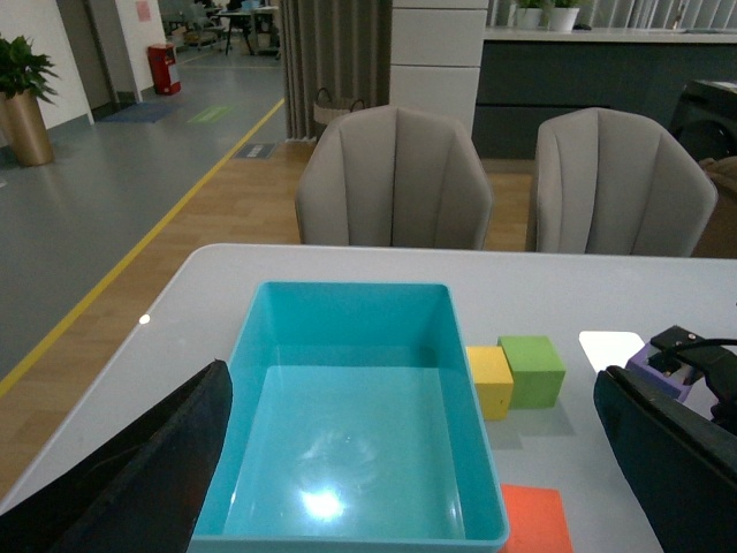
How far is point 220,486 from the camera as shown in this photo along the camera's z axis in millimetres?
422

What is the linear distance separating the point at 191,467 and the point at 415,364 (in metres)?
0.54

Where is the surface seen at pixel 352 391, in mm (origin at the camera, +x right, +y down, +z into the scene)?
(-19, 134, 571)

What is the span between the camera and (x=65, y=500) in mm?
61

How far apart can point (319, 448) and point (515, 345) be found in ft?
0.84

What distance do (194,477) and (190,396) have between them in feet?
0.05

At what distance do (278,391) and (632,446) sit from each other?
0.52 m

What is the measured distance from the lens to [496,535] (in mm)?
329

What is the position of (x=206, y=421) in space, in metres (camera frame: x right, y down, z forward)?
(-0.031, 0.026, 0.088)

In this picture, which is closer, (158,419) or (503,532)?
(158,419)

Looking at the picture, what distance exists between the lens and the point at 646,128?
97.6 centimetres

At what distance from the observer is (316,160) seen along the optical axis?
0.95 m

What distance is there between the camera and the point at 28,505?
0.06 meters

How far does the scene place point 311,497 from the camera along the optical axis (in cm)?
45.2

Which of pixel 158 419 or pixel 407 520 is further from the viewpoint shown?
pixel 407 520

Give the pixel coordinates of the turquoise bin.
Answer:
[346,293]

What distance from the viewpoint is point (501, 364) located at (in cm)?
51.9

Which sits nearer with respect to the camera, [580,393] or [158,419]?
[158,419]
